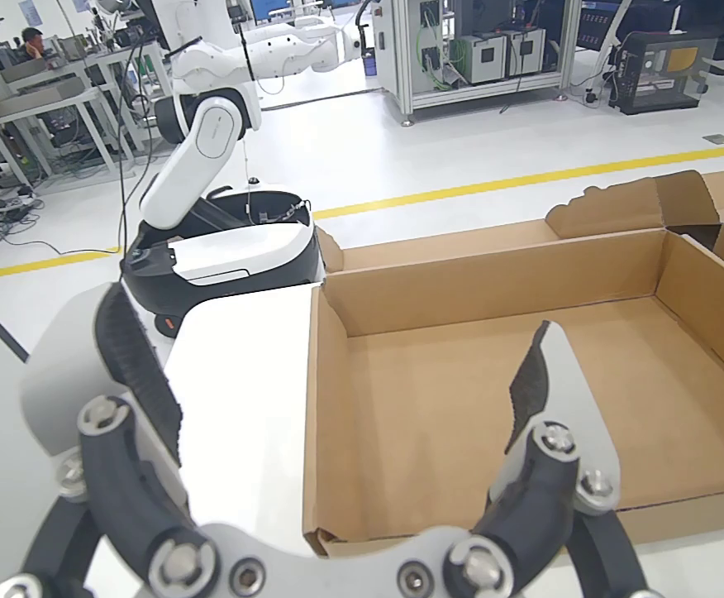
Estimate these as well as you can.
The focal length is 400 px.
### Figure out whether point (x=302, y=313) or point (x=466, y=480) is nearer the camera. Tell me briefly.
Looks like point (x=466, y=480).

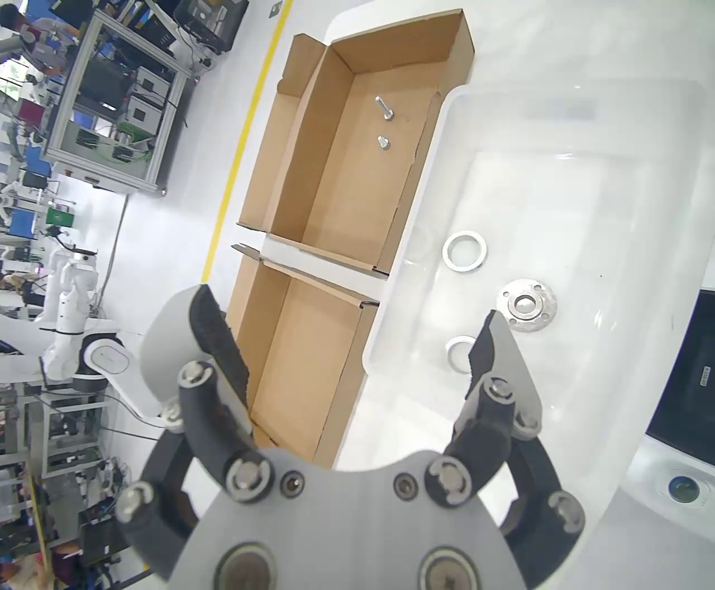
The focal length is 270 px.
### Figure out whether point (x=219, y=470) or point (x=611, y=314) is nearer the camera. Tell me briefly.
Looks like point (x=219, y=470).

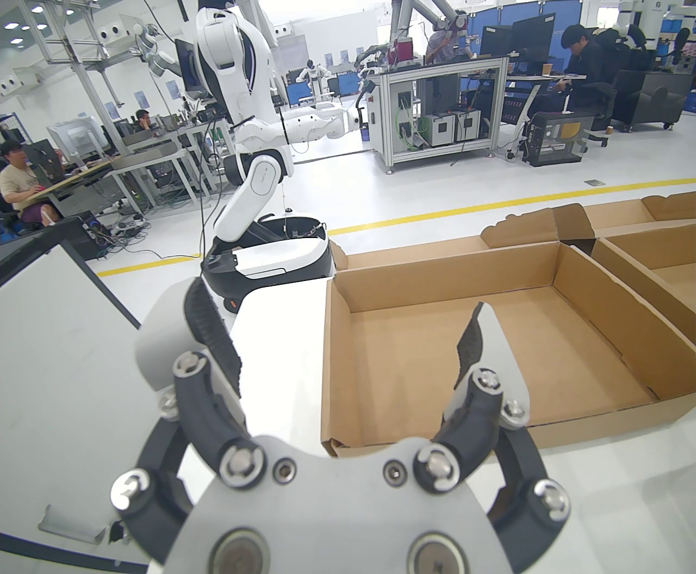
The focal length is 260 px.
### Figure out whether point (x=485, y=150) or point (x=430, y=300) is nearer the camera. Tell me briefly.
Looks like point (x=430, y=300).

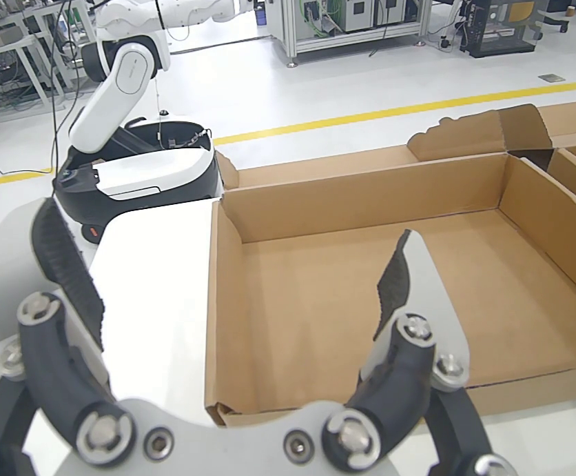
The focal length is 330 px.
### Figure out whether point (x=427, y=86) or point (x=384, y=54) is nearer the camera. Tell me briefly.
Looks like point (x=427, y=86).

